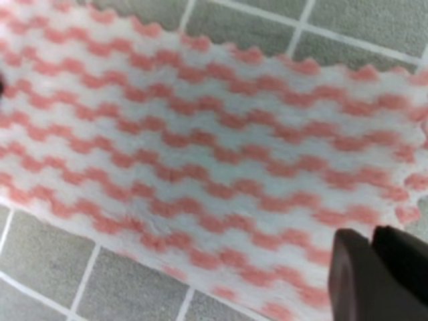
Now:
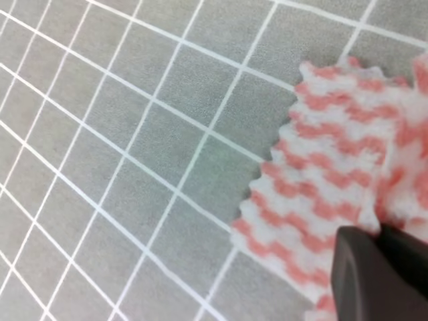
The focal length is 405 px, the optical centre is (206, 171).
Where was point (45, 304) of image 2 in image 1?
out of view
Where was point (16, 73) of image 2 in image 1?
out of view
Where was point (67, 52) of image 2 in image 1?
out of view
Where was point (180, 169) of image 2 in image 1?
out of view
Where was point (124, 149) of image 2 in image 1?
out of view
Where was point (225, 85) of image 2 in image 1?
out of view
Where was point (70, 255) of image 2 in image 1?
out of view
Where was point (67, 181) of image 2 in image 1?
out of view
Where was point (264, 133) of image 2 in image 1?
out of view
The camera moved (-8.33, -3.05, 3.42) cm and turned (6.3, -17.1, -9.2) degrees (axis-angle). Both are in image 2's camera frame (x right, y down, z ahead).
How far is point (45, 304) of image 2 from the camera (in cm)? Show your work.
Same point in image 1: out of view, so can't triangulate
Estimated depth ≈ 26.7 cm
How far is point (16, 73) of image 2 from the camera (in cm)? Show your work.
Same point in image 1: out of view, so can't triangulate
Estimated depth ≈ 32.6 cm
